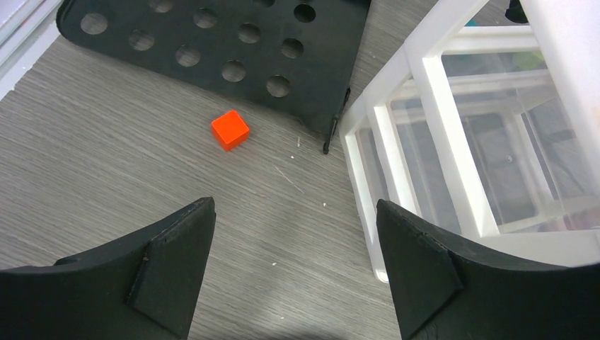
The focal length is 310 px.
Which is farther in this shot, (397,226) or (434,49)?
(434,49)

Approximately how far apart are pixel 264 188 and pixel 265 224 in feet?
0.11

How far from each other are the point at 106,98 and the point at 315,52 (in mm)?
208

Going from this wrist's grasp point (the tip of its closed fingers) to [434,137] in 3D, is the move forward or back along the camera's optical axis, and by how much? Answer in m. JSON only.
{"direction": "forward", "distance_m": 0.030}

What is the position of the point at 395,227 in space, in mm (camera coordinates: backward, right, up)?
(-120, 37, -22)

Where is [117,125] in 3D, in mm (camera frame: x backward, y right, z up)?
(-271, -163, 41)

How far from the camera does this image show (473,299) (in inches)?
2.62

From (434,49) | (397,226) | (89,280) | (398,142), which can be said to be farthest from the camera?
(398,142)

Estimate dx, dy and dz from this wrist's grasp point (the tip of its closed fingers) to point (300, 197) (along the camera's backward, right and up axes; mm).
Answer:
(-143, 3, -6)

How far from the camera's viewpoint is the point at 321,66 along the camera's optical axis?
323 millimetres

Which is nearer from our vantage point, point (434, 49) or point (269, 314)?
point (434, 49)

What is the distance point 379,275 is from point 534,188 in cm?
20.8

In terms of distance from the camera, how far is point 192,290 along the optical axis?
0.12 m

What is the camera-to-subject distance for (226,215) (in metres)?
0.27

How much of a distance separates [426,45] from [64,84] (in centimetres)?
29.9

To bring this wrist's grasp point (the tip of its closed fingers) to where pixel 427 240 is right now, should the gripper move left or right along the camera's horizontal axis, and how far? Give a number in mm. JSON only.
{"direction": "right", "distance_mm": 41}

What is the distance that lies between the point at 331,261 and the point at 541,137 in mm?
270

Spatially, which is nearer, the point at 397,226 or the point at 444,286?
the point at 444,286

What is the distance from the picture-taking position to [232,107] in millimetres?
300

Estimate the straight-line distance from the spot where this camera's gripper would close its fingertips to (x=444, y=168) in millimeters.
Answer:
91

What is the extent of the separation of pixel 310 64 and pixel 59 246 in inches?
10.90

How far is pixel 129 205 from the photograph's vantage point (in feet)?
0.84

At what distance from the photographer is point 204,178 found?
0.28 m

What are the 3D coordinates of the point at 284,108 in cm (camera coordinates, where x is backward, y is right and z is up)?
(-30.3, -1.6, 6.3)

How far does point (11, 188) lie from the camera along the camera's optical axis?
0.24m

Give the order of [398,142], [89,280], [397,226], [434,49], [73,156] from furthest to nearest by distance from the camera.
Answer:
1. [73,156]
2. [398,142]
3. [434,49]
4. [397,226]
5. [89,280]

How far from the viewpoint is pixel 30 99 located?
26.1 cm
